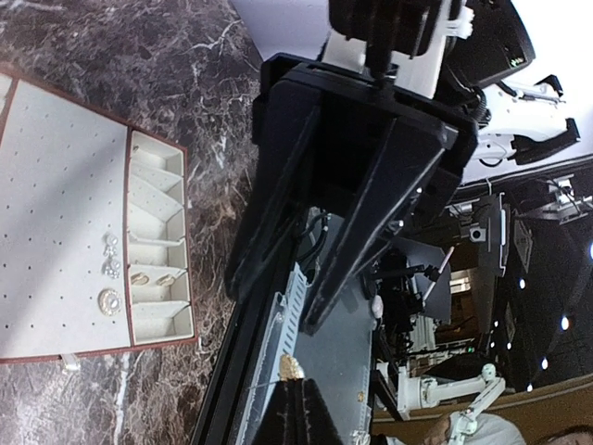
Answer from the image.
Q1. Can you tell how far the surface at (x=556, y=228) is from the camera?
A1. about 367.4 centimeters

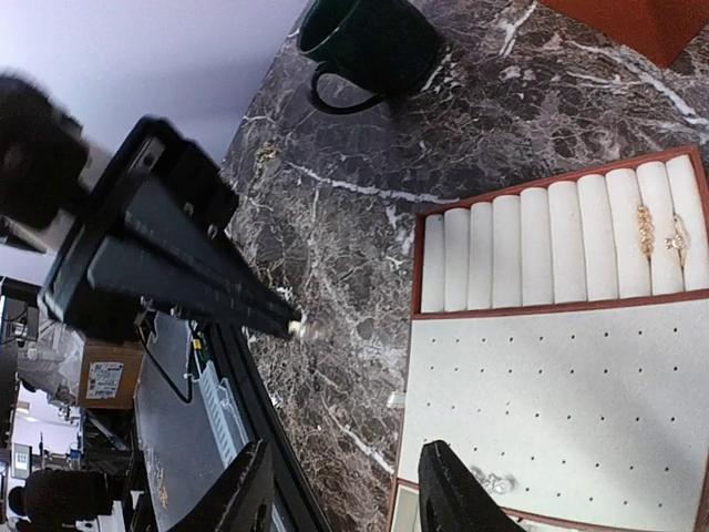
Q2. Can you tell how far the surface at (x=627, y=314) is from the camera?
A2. about 11.7 centimeters

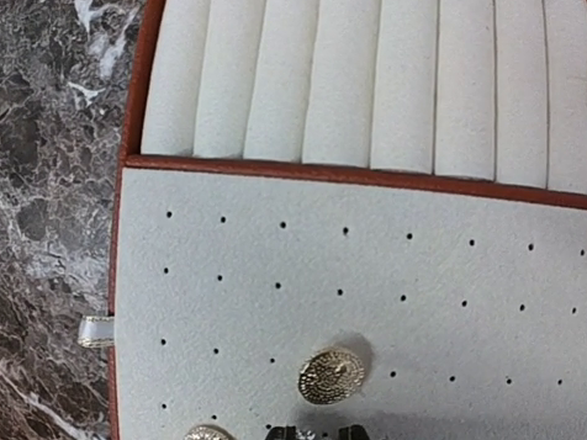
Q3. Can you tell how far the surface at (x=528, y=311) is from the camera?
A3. about 8.7 centimeters

